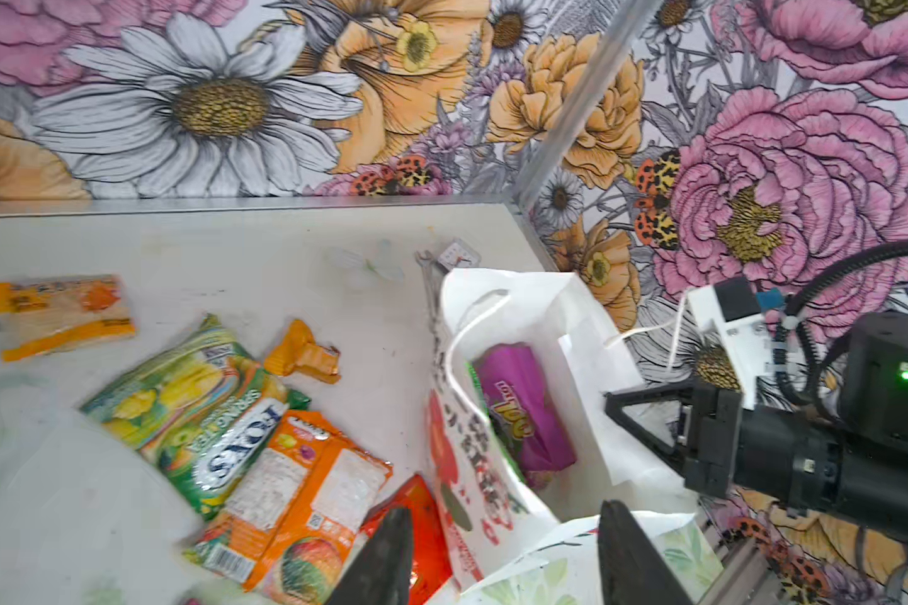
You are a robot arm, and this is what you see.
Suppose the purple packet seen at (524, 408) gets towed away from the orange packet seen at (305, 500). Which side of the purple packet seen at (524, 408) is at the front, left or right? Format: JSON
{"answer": "right"}
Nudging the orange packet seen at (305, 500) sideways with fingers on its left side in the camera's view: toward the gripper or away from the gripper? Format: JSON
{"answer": "toward the gripper"}
